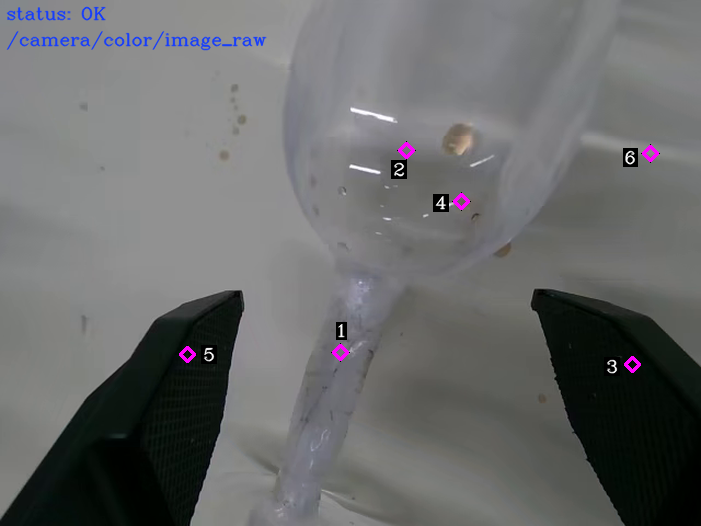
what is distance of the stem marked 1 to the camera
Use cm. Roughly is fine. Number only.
12
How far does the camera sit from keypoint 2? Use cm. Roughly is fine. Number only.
14
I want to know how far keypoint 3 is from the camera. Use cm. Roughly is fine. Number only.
7
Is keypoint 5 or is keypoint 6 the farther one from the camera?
keypoint 6
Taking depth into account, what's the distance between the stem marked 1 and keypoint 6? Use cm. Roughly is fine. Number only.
11
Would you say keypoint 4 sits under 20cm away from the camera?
Yep.
